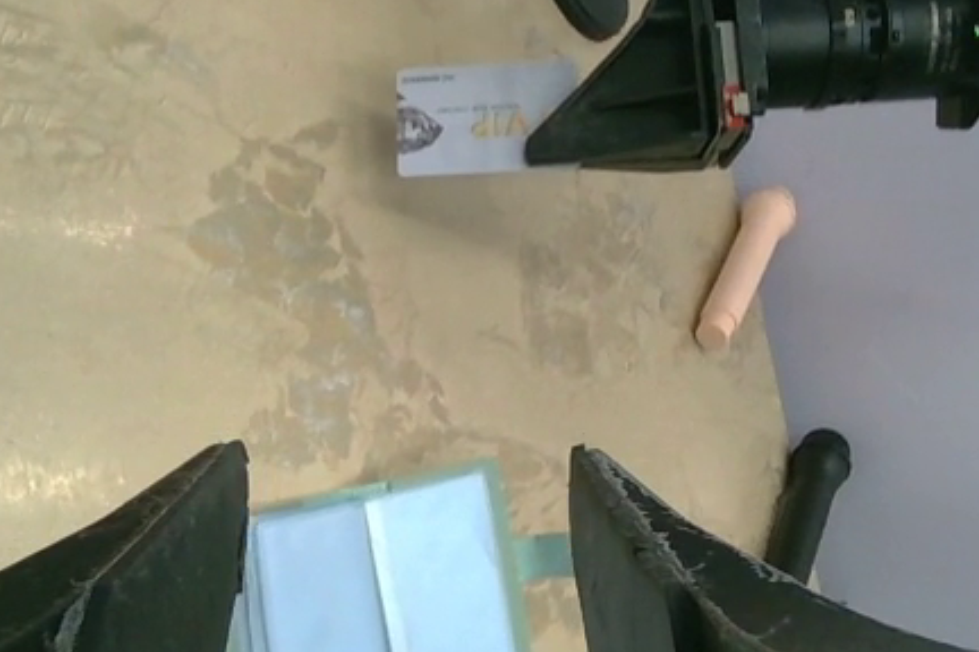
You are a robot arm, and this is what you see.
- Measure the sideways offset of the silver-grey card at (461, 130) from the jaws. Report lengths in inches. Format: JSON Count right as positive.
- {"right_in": 0.5}
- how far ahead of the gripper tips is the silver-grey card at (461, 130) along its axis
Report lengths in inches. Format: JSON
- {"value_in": 10.2}
